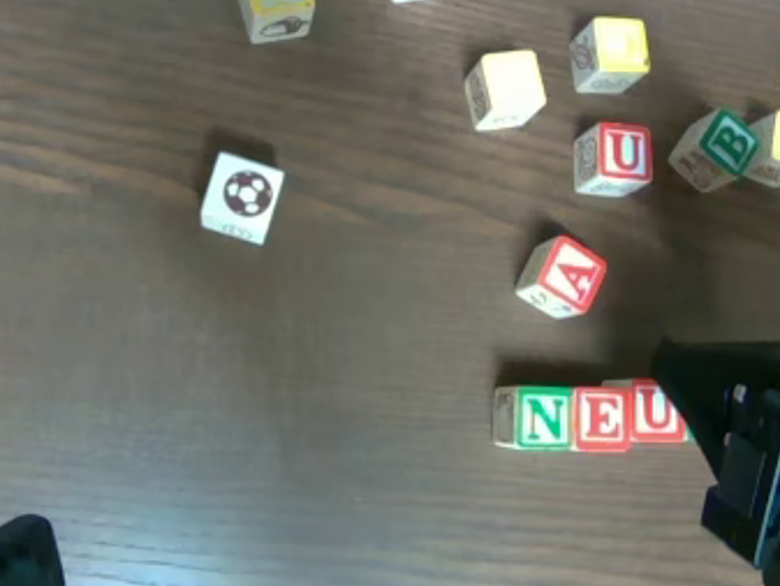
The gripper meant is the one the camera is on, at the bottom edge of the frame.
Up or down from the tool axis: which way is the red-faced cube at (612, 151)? Down.
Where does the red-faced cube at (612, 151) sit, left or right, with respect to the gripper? Right.
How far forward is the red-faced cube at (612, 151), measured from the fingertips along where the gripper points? Around 31.1 centimetres.
